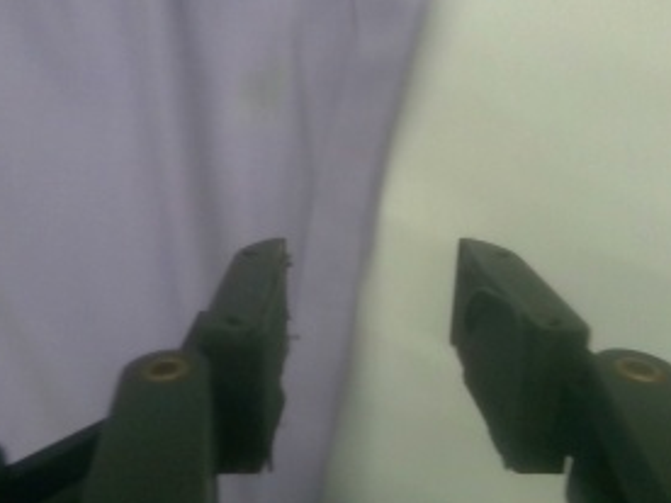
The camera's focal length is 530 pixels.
camera-to-point at 288,431 distance:
15.2 centimetres.
lens-to-point at 616,23 distance:
18.7 centimetres.
which nearer the point at 91,368 or the point at 74,18:
The point at 91,368.
camera depth of the point at 579,1:
19.0 centimetres.
est. distance the point at 203,47 to the point at 288,431:
13.9 centimetres.
distance camera to the point at 91,147:
19.1 centimetres.
